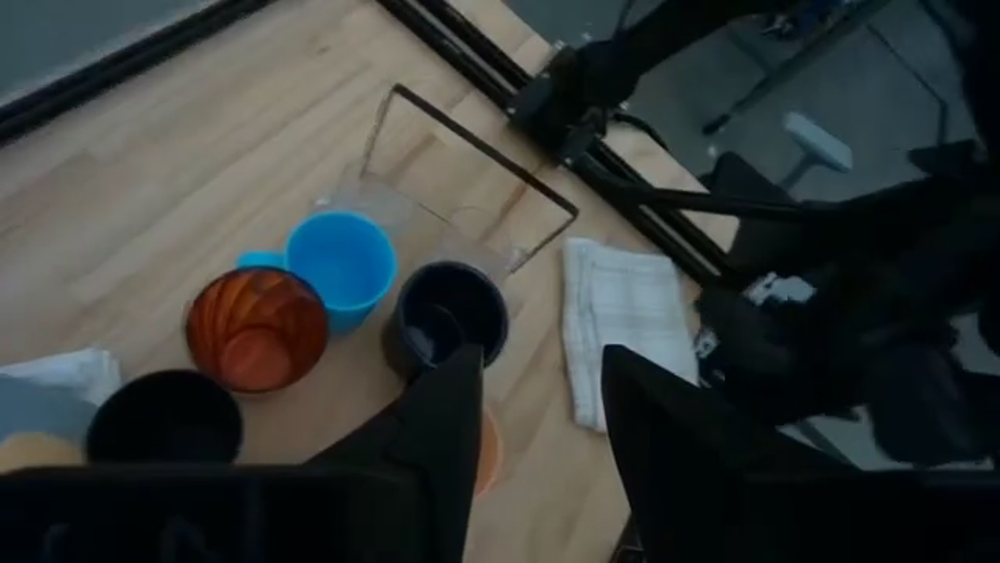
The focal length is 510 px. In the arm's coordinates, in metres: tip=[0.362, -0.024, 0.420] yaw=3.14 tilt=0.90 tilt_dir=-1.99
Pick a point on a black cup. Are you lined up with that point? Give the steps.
Black cup: pixel (164, 421)
Going straight down, the gripper lands at: (299, 492)
Error right in the image ≈ -0.101 m
Error up in the image ≈ 0.028 m
Image right, in the arm's axes = (cos(yaw), sin(yaw)) = (cos(3.14), sin(3.14)) = (-1.000, 0.002)
Image up, in the arm's axes = (-sin(yaw), cos(yaw)) = (-0.002, -1.000)
Move = error right × image right + error up × image up = -0.101 × (-1.000, 0.002) + 0.028 × (-0.002, -1.000) = (0.101, -0.028) m
Goal = tip + move = (0.362, -0.024) + (0.101, -0.028) = (0.463, -0.052) m
Distance to move = √(0.101² + (-0.028)²) = 0.105 m
Lined up (within 0.02 m)? 0.105 ≥ 0.02, so no
